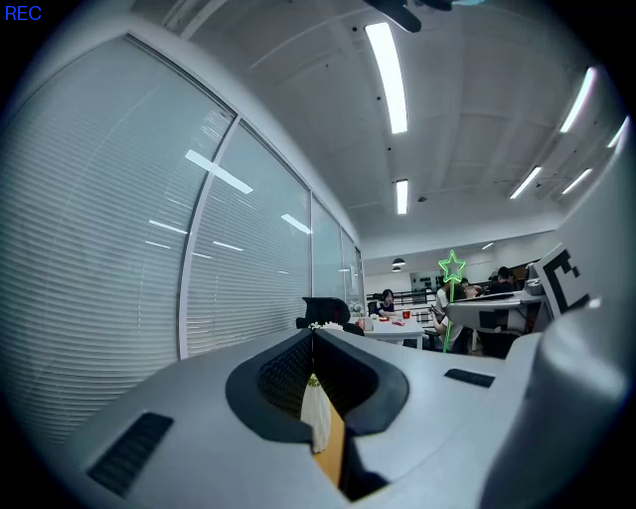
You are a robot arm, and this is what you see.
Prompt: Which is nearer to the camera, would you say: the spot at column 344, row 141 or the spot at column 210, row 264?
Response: the spot at column 210, row 264

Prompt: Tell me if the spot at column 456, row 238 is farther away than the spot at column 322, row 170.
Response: yes

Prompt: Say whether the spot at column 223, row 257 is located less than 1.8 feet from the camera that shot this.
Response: no

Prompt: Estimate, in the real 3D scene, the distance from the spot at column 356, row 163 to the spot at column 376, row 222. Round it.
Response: ~8 feet

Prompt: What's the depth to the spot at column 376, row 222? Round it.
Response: ~15 feet

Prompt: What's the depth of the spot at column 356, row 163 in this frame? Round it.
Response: ~9 feet

